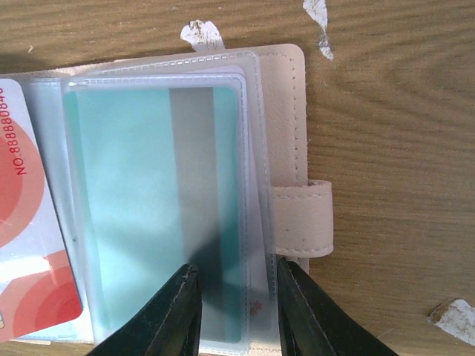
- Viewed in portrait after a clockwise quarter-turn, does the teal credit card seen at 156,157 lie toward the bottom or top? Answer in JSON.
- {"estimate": "top"}
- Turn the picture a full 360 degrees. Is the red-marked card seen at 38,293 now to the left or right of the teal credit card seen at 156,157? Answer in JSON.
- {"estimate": "left"}
